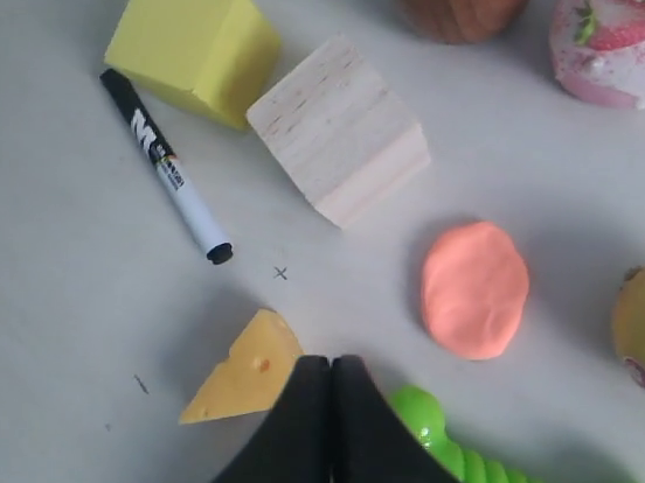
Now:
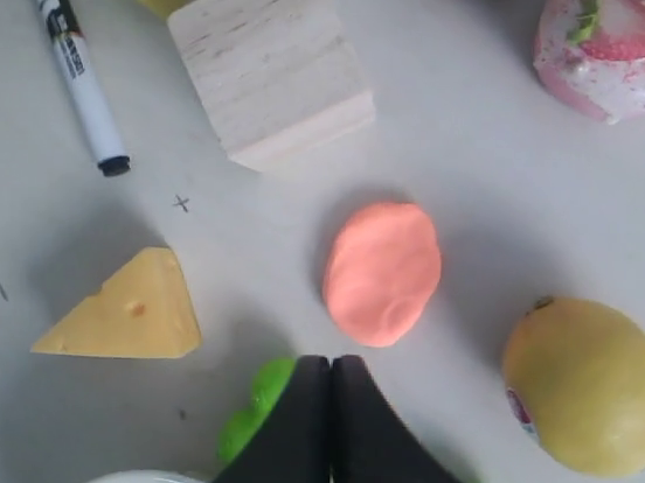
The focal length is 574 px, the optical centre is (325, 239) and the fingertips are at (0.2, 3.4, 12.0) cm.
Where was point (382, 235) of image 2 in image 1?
[464, 255]
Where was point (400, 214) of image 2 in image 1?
[475, 232]
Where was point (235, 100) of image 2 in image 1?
[310, 160]
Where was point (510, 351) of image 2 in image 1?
[616, 324]
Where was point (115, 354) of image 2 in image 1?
[250, 409]
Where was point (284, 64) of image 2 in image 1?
[344, 122]
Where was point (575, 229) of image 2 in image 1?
[642, 207]
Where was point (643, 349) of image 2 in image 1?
out of view
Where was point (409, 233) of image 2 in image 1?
[488, 247]
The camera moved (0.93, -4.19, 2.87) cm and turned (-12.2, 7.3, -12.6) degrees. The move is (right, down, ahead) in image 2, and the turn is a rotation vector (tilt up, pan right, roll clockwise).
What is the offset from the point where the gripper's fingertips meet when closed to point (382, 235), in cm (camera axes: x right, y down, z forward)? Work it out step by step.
In image 1: (464, 255)
Lens distortion: small
Corrected for the turn = (464, 255) rotated by (12.2, -7.3, 12.6) degrees = (397, 155)
Disparity in y = 155 - 235 = -80 px
Pixels from centre = 155 - 239 = -84 px
Depth = (focal length × move down - pixels from centre × move ahead) / disparity = (574 × (-4.19) - (-84) × 2.87) / (-80) = (-2405.06 - (-241.08)) / (-80) = -2163.98 / (-80) = 27.0 cm
Right of the camera = (x - centre x) × depth / focal length = (382 - 325) × 27.0 / 574 = 2.7 cm
Down from the camera = (y - centre y) × depth / focal length = (235 - 239) × 27.0 / 574 = -0.2 cm
From the fingertips = (right, down, depth) - fingertips = (2.7, -0.2, 27.0) - (0.2, 3.4, 12.0) = (2.5, -3.6, 15.0) cm
Is that point where the fingertips would close? no
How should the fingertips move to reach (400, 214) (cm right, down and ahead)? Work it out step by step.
In image 1: (475, 232)
Lens distortion: small
Corrected for the turn = (475, 232) rotated by (12.2, -7.3, 12.6) degrees = (413, 135)
Disparity in y = 135 - 214 = -79 px
Pixels from centre = 135 - 239 = -104 px
Depth = (focal length × move down - pixels from centre × move ahead) / disparity = (574 × (-4.19) - (-104) × 2.87) / (-79) = (-2405.06 - (-298.48)) / (-79) = -2106.58 / (-79) = 26.7 cm
Right of the camera = (x - centre x) × depth / focal length = (400 - 325) × 26.7 / 574 = 3.5 cm
Down from the camera = (y - centre y) × depth / focal length = (214 - 239) × 26.7 / 574 = -1.2 cm
From the fingertips = (right, down, depth) - fingertips = (3.5, -1.2, 26.7) - (0.2, 3.4, 12.0) = (3.3, -4.6, 14.7) cm
Is that point where the fingertips would close? no
